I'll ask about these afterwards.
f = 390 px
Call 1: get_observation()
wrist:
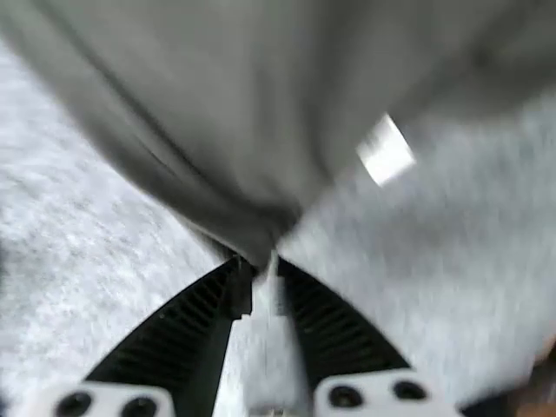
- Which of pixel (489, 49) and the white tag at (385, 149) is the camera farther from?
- the white tag at (385, 149)
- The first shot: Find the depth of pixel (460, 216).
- 175 millimetres
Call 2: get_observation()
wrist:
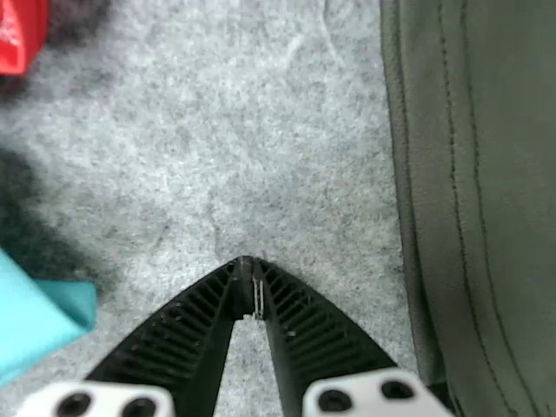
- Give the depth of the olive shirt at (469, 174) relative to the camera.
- 125 millimetres
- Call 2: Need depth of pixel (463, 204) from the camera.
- 127 millimetres
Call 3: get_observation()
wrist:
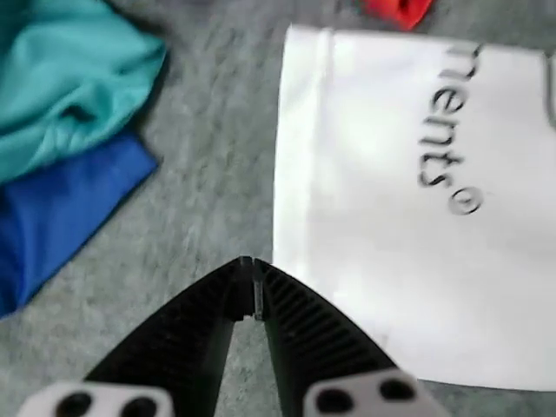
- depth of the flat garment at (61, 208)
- 172 millimetres
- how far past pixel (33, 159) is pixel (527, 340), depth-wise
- 24 millimetres
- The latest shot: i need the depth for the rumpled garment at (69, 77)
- 156 millimetres
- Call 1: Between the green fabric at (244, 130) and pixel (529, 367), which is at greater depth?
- pixel (529, 367)
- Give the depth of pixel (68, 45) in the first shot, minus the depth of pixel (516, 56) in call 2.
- 21 millimetres
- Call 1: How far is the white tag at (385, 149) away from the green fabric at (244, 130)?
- 58 millimetres
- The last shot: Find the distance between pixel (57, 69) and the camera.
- 154 millimetres
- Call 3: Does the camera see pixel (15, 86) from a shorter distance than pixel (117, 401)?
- nope
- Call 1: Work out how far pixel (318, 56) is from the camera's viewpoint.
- 140 millimetres
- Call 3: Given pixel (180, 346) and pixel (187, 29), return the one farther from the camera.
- pixel (187, 29)
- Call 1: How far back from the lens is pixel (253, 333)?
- 212 millimetres
